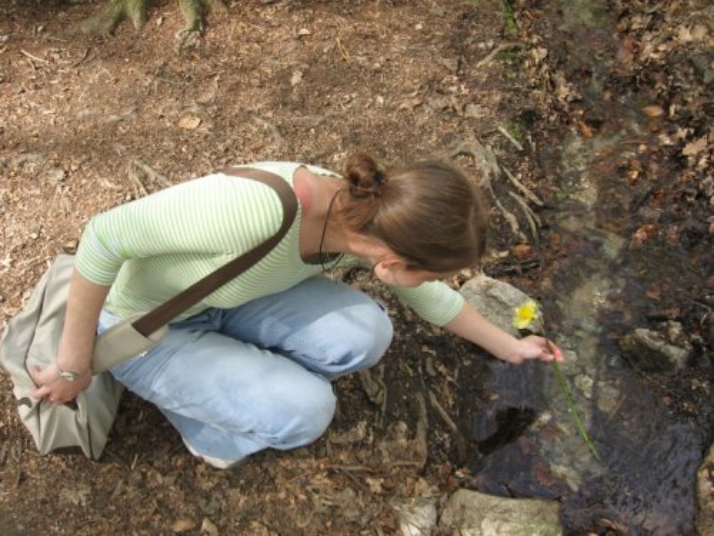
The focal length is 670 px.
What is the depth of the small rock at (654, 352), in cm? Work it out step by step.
Edges: (624, 335), (682, 368)
True size ~ 35.4 cm
Size in the image = sqrt((682 - 624)**2 + (368 - 335)**2) = 67 px
Depth = focal length * true size / size in the image = 670 * 35.4 / 67 = 354.0 cm
